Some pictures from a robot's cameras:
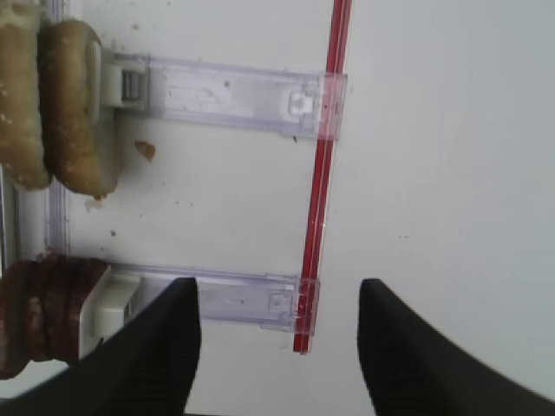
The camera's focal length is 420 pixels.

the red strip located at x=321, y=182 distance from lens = 26.9 centimetres
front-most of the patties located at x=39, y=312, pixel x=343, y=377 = the patties located at x=39, y=312
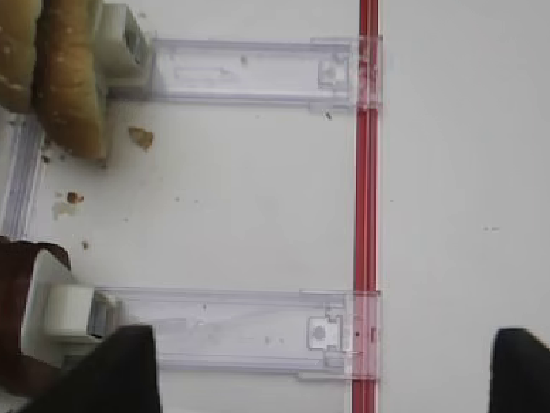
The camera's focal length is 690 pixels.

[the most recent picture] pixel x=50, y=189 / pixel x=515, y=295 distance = 22.2 centimetres
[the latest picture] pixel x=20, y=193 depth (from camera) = 33.8 centimetres
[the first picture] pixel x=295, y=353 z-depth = 29.5 centimetres
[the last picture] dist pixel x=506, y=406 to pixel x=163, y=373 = 22.1 centimetres
